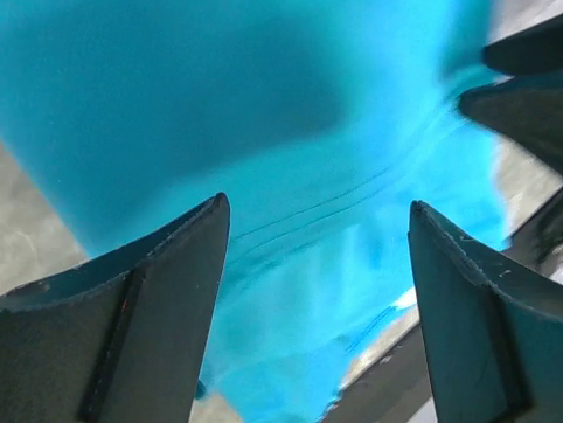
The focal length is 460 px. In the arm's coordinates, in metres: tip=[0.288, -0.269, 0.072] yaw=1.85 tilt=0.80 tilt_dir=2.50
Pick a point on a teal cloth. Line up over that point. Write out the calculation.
Teal cloth: pixel (261, 37)
Spot straight below the gripper: (248, 161)
Gap right in the picture ≈ 0.007 m
Gap up in the picture ≈ 0.048 m
Picture right, in the arm's axes = (cos(yaw), sin(yaw)) = (cos(1.85), sin(1.85)) = (-0.276, 0.961)
Picture up, in the arm's axes = (-sin(yaw), cos(yaw)) = (-0.961, -0.276)
Move = gap right × picture right + gap up × picture up = 0.007 × (-0.276, 0.961) + 0.048 × (-0.961, -0.276) = (-0.048, -0.007) m
Target = tip + move = (0.288, -0.269) + (-0.048, -0.007) = (0.240, -0.276) m
Length of the move = √((-0.048)² + (-0.007)²) = 0.049 m
Lined up before the move (within 0.02 m)? 0.049 ≥ 0.02, so no
